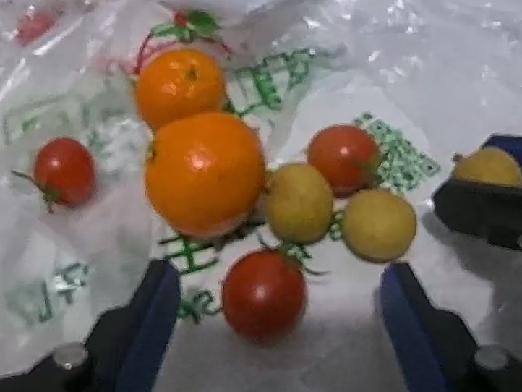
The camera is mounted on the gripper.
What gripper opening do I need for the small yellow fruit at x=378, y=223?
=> Around 1.0 in across.
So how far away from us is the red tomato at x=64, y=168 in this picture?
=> Approximately 6.4 in.
